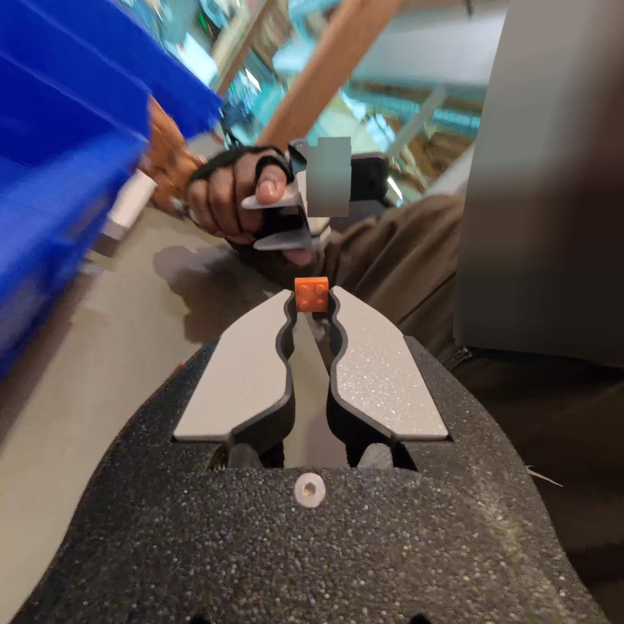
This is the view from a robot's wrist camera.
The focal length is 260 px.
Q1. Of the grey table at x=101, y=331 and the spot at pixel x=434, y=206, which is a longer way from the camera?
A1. the spot at pixel x=434, y=206

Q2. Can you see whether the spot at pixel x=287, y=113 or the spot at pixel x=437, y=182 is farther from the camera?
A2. the spot at pixel x=437, y=182

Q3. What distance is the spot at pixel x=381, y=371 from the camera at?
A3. 8.0cm

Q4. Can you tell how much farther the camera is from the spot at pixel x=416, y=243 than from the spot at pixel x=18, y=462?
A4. 25.5cm

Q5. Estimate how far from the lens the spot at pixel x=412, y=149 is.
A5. 476.2cm

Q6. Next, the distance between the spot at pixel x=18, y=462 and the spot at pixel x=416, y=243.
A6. 40.3cm

